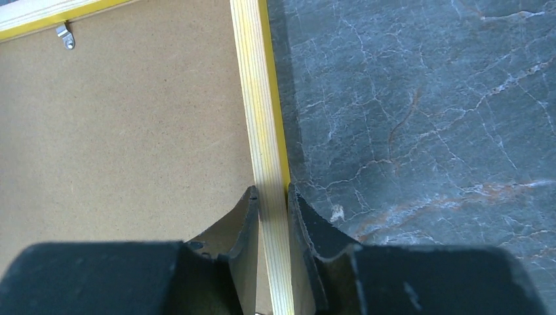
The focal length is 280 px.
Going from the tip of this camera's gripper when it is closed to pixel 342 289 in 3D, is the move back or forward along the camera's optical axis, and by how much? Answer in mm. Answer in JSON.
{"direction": "back", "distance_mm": 113}

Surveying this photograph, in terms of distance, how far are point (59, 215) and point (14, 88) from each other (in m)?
0.09

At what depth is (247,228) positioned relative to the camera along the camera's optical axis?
0.09 m

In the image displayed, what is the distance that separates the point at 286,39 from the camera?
0.518 ft

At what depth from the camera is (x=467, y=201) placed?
0.465 feet

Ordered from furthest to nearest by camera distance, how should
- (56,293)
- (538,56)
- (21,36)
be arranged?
(21,36) → (538,56) → (56,293)

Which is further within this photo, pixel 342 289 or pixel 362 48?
pixel 362 48

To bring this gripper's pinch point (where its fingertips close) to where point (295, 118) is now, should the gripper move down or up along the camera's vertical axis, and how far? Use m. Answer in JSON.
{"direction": "up", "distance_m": 0.040}

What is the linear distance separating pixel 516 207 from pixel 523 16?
0.09m

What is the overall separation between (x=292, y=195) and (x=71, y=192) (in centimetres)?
16.3

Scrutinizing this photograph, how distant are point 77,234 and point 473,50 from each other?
26.6 centimetres

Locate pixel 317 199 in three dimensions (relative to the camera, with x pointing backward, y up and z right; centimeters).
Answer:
(-15.9, -2.3, 2.3)

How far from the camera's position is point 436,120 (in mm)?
143

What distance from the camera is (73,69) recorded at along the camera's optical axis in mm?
181

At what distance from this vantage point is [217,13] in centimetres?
15.9

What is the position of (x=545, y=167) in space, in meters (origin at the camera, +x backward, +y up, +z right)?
(-0.133, -0.004, 0.128)

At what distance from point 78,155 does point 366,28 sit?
196mm

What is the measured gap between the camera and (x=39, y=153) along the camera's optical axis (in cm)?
19.5

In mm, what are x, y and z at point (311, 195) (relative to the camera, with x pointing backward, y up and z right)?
(-159, -21, 20)

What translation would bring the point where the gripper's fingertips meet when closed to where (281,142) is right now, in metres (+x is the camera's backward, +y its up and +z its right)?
(-0.001, 0.026, 0.004)

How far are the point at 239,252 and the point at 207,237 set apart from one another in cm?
1.8

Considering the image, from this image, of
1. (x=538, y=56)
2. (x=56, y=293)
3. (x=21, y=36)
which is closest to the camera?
(x=56, y=293)

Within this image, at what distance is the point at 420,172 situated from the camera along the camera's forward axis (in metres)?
0.15

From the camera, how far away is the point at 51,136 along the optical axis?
191 mm

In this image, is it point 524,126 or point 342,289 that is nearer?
point 342,289

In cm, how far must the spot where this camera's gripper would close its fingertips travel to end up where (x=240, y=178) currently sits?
2.7

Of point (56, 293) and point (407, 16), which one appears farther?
point (407, 16)
